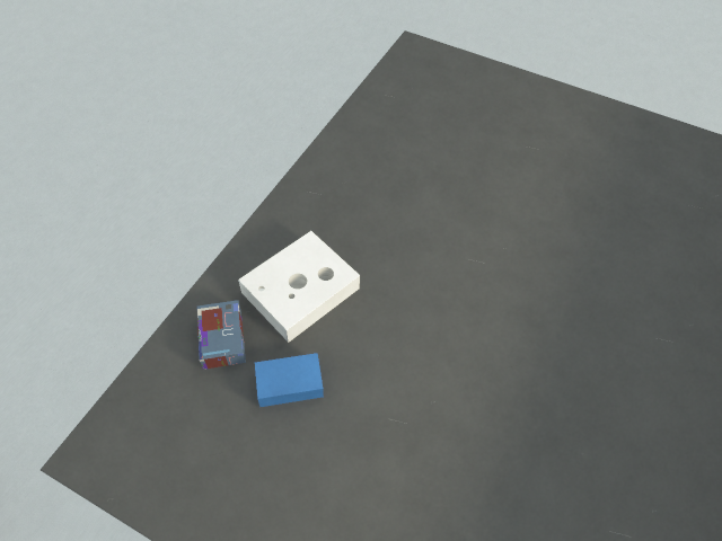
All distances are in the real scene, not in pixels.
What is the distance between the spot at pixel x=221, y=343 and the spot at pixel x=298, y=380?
4.9 in

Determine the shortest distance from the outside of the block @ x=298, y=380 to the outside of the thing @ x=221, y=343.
0.9 in

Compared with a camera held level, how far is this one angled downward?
55°

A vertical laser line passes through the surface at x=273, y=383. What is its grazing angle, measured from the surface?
90°

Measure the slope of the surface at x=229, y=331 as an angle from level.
0°

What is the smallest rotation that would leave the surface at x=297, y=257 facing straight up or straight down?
0°

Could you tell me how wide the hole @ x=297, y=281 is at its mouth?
1.1 in

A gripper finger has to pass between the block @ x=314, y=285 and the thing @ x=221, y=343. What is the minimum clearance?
0.8 in

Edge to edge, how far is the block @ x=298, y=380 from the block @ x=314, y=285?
1.5 in

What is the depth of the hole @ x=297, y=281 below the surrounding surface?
1.1 in

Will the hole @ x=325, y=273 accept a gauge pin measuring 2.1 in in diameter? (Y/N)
N

